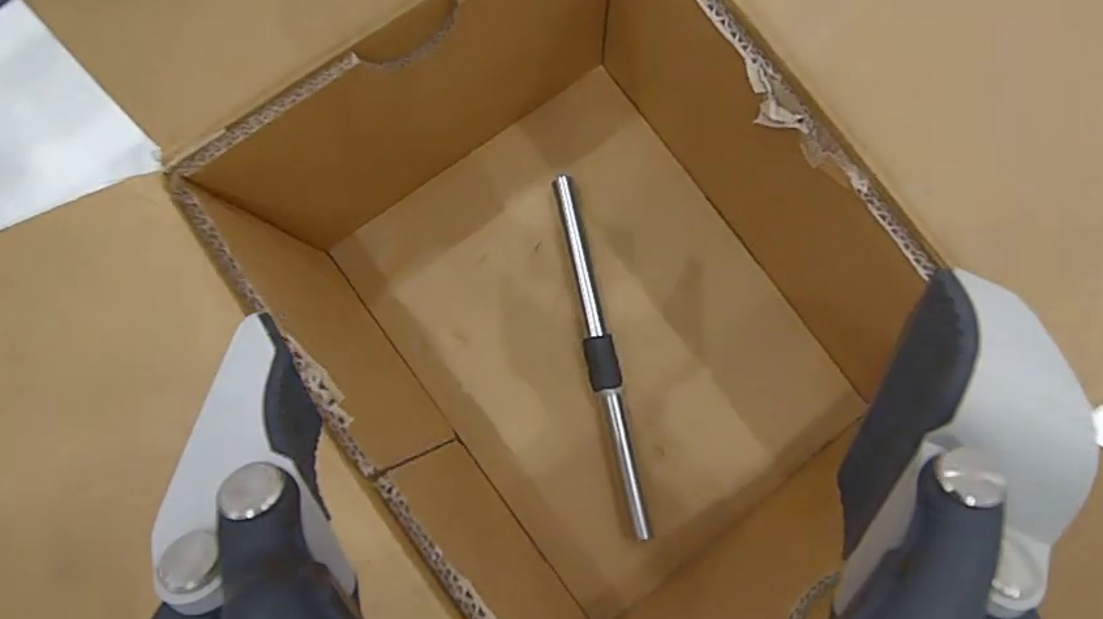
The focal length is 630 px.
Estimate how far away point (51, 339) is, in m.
0.209
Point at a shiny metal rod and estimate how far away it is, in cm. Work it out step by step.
Location: (597, 345)
Edge pixels: (565, 175), (637, 538)
Size in the image = √((637 − 565)² + (538 − 175)²) = 370 px
True size ≈ 21.7 cm
Depth = focal length × true size ÷ size in the image = 630 × 21.7 ÷ 370 = 36.9 cm
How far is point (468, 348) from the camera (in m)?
0.386
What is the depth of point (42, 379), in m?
0.203
